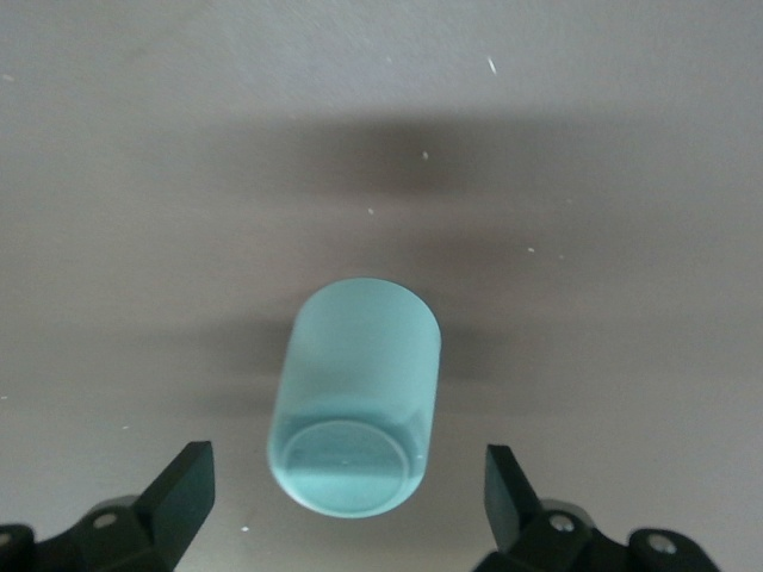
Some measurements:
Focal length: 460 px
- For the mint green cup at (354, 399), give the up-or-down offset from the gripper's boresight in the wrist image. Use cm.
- In the gripper frame, the mint green cup at (354, 399)'s up/down displacement from the approach line is 2.5 cm up.
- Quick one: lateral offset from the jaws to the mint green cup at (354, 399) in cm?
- The lateral move that lines the hand up with the mint green cup at (354, 399) is 0.1 cm right.
